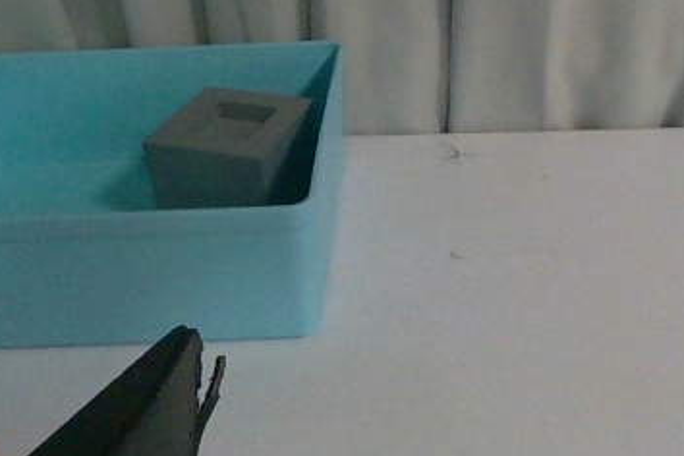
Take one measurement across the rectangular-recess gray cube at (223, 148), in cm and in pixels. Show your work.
True size ~ 9.7 cm
Edge pixels: (145, 148), (290, 148)
Size in the image = 290 - 145 = 145 px
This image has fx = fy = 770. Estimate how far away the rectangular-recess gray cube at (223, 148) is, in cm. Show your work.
Depth = focal length * true size / size in the image = 770 * 9.7 / 145 = 51.5 cm
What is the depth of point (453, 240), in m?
0.560
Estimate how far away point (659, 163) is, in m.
0.646
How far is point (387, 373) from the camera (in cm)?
45.2
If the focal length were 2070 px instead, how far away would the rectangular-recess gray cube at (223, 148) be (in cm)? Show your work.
Depth = focal length * true size / size in the image = 2070 * 9.7 / 145 = 138.5 cm
